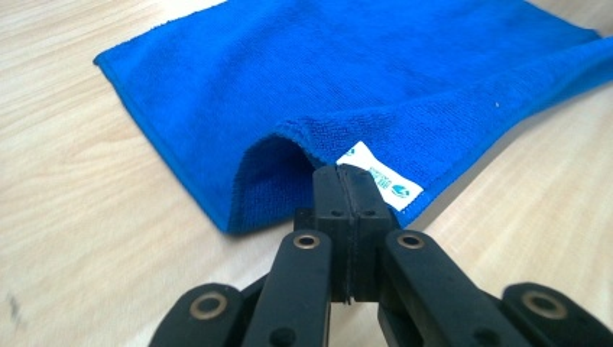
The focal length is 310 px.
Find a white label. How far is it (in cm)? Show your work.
Position in the image: (399, 191)
Edge pixels: (348, 151), (411, 200)
Size in pixels = √((411 - 348)² + (200 - 151)²) = 80 px
True size ≈ 3.3 cm
Distance = focal length · true size / size in pixels = 310 · 3.3 / 80 = 12.8 cm
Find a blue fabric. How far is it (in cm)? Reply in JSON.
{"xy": [262, 83], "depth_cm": 20.0}
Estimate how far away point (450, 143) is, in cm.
16.2
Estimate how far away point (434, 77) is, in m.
0.206
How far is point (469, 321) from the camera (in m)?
0.049
